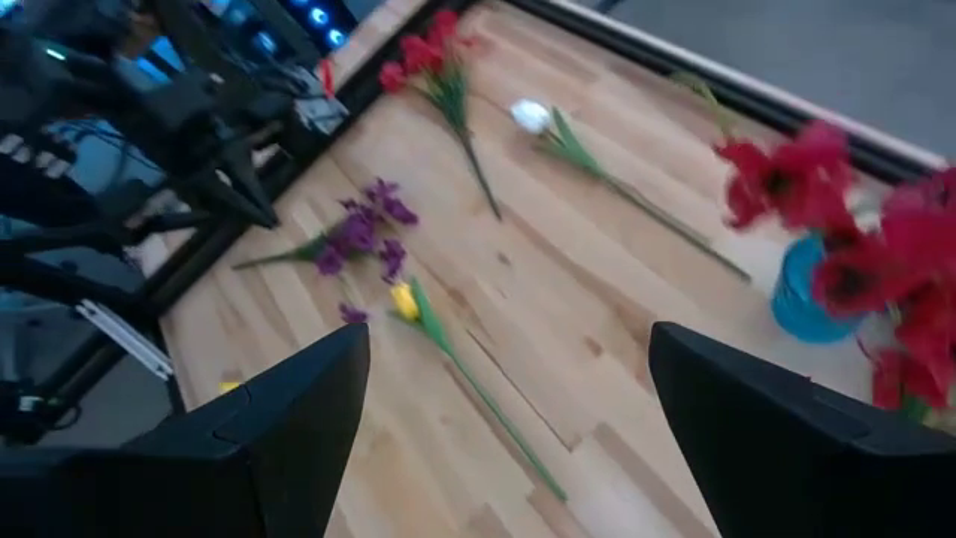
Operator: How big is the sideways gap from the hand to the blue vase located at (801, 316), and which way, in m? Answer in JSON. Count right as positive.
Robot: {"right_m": 0.234}
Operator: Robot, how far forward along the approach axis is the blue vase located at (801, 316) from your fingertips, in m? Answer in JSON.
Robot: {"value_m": 0.230}
